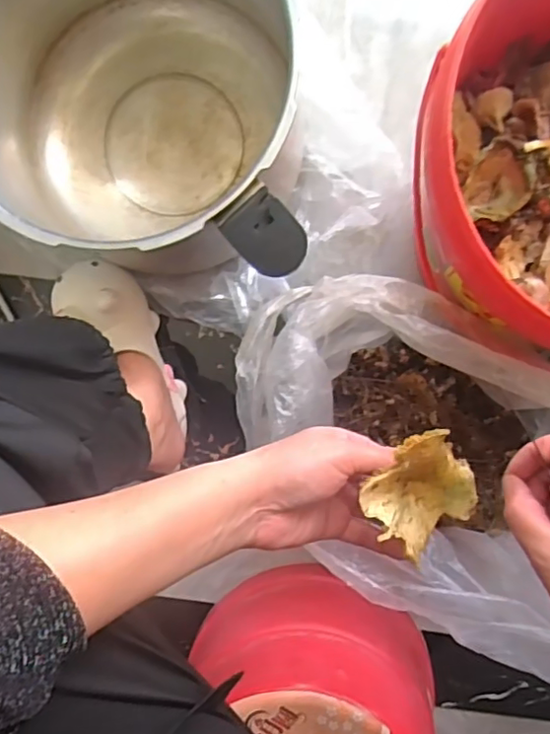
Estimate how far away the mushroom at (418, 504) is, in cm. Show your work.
Edges: (377, 538), (469, 465)
Actual size ≈ 7.0 cm
Size in the image = √((469 - 377)² + (538 - 465)²) = 117 px
Focal length ≈ 600 px
Depth = focal length · actual size / size in the image = 600 · 7.0 / 117 = 35.9 cm
